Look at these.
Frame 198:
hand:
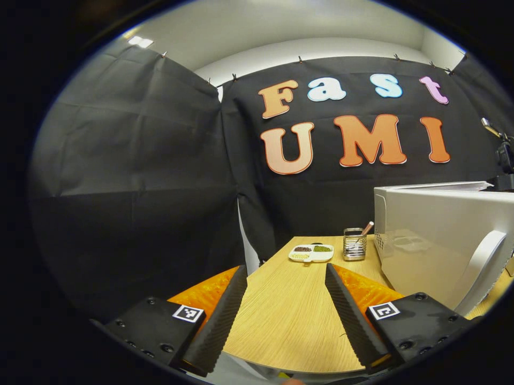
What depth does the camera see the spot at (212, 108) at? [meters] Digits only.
1.046
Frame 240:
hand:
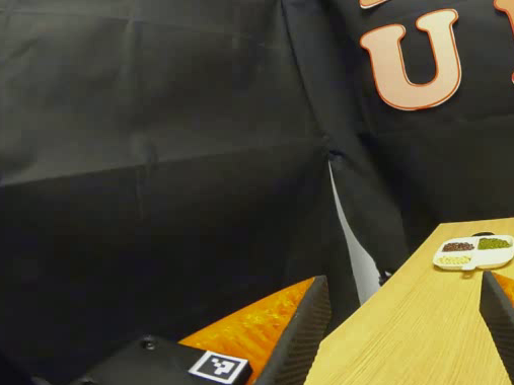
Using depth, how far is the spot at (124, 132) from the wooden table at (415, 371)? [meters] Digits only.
0.661
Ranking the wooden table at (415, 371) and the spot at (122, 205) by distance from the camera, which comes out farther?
spot at (122, 205)
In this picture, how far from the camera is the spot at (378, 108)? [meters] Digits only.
0.948
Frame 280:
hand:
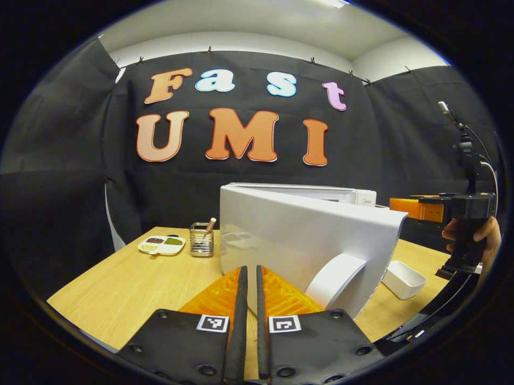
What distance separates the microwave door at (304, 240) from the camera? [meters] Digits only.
0.165
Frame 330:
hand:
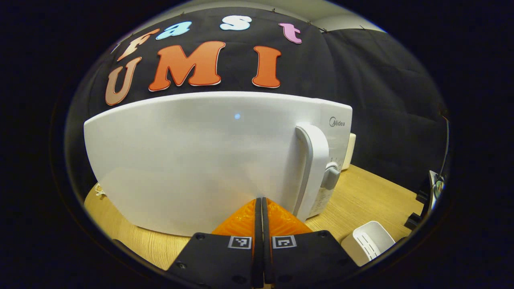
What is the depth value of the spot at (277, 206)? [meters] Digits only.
0.121
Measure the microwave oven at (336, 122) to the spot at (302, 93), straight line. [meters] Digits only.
0.630
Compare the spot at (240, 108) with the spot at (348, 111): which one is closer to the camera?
spot at (240, 108)
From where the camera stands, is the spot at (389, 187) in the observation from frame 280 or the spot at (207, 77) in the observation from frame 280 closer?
spot at (207, 77) in the observation from frame 280
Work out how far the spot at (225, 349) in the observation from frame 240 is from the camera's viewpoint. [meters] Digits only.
0.099
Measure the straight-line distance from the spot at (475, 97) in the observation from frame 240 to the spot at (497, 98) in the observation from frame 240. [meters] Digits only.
0.062
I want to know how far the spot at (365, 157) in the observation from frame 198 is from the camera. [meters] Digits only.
0.726
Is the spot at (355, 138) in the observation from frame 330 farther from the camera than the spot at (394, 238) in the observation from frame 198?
yes
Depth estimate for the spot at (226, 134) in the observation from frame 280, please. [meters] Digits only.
0.825
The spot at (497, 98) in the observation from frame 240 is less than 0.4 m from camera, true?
no
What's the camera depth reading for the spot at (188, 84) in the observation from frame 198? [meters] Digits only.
0.844
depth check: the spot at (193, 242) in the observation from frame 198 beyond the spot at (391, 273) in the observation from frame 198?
yes
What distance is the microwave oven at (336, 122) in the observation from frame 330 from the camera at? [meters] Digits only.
0.139
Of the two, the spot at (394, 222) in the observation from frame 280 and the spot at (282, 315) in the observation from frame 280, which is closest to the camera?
spot at (282, 315) in the observation from frame 280
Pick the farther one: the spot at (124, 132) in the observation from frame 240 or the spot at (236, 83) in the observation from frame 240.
spot at (236, 83) in the observation from frame 240
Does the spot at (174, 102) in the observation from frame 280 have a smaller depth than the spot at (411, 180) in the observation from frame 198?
no
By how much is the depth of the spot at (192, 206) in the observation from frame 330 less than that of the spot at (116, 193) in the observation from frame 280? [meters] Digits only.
0.653
